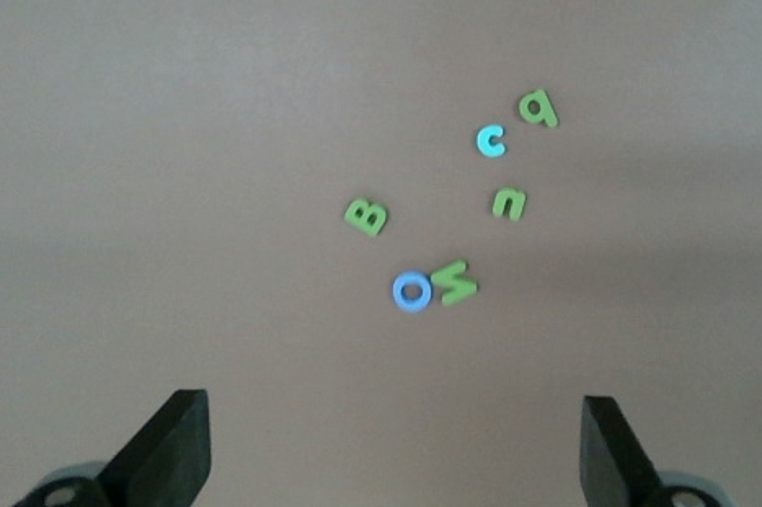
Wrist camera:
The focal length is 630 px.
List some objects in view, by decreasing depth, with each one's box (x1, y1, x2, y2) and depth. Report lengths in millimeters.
1. blue letter: [392, 271, 434, 313]; 534 mm
2. green letter: [431, 259, 478, 306]; 533 mm
3. green letter: [344, 199, 388, 238]; 528 mm
4. green letter: [493, 187, 527, 222]; 527 mm
5. green letter: [519, 90, 558, 127]; 518 mm
6. blue letter: [476, 124, 506, 158]; 517 mm

